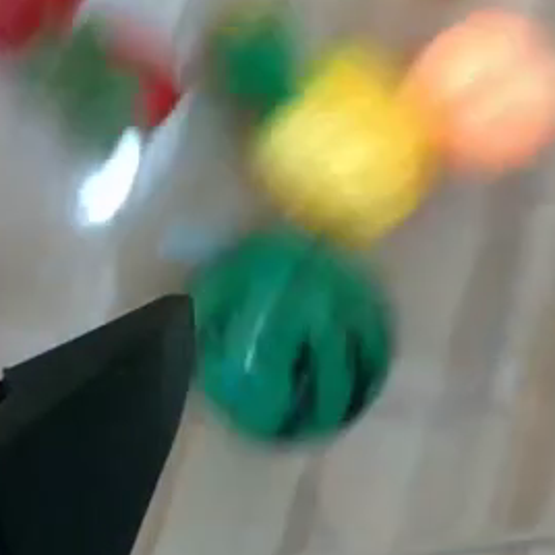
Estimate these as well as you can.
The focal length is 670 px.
If a gripper meant to grasp the rightmost of the orange pumpkin or the yellow toy pineapple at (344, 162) in the image slipped onto the other one, which did it end up grasping? Answer: The yellow toy pineapple
If the orange pumpkin were pushed sideways until it fit snugly against the yellow toy pineapple, which way would it travel in the photo, left or right? Answer: Left
